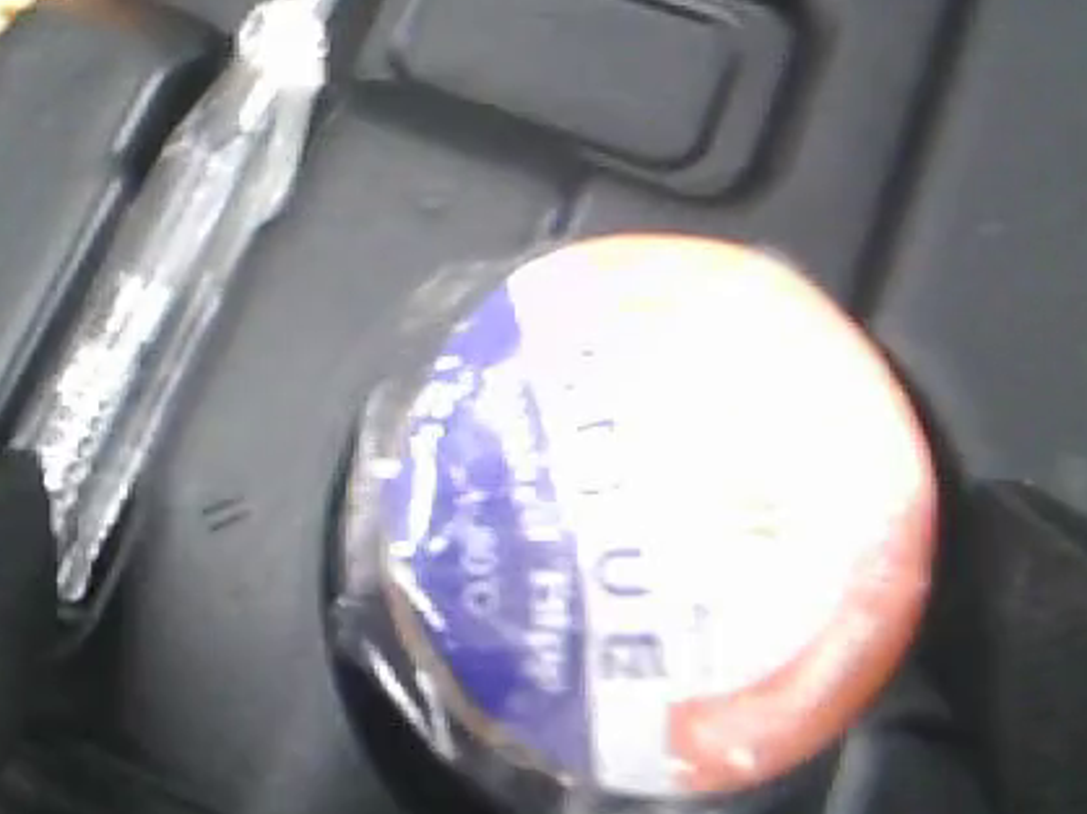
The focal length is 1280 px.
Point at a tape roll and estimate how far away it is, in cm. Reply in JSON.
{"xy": [643, 500], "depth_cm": 10.3}
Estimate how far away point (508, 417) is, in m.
0.108
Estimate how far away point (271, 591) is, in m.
0.128
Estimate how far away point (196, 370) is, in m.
0.137
